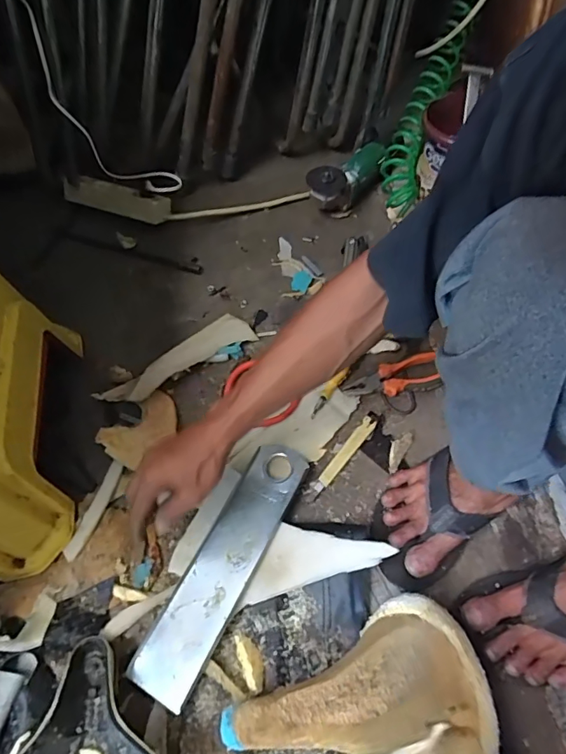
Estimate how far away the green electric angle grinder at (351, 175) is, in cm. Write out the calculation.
Opposite edges: (307, 186), (386, 150)
Physical size ≈ 16.3 cm
Size in pixels = √((386 − 307)² + (186 − 150)²) = 87 px
Focal length ≈ 480 px
Depth = focal length × physical size ÷ size in pixels = 480 × 16.3 ÷ 87 = 89.9 cm
